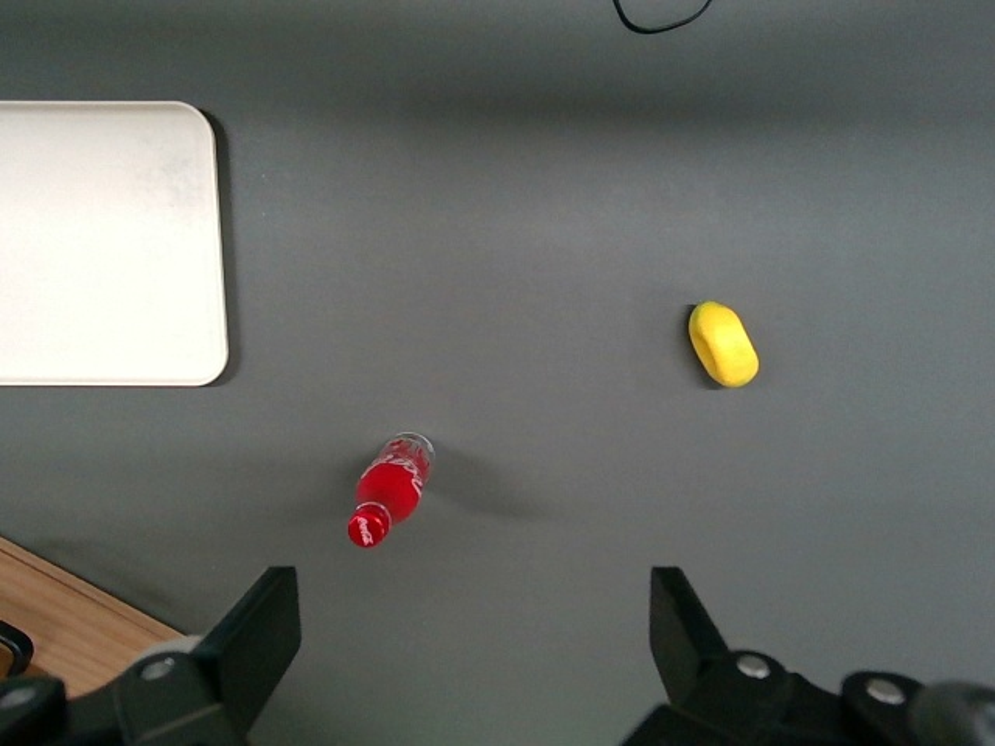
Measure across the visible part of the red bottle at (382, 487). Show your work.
Actual size: about 5.1 cm
Opposite edges: (360, 478), (417, 501)
Size in the image = sqrt((417 - 360)^2 + (501 - 478)^2) = 61 px
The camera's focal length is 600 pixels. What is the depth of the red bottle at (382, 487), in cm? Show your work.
Depth = focal length * actual size / size in the image = 600 * 5.1 / 61 = 50.2 cm
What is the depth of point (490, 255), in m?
0.584
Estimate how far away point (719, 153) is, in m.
0.570
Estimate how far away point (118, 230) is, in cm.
57.9
